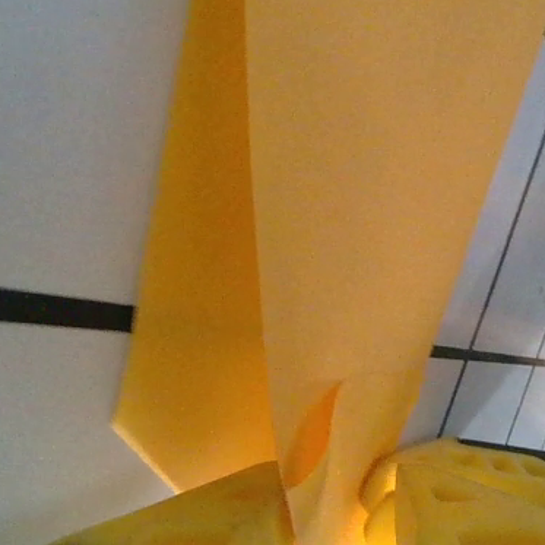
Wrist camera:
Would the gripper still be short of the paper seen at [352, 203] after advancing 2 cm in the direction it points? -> yep
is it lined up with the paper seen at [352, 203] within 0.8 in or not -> nope
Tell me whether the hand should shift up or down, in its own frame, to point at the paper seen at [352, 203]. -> up
